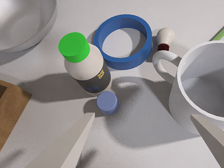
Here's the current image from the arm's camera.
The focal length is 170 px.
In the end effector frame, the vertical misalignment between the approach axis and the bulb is 2 in up.
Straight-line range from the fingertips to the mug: 6 in.
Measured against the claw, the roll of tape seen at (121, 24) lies left.
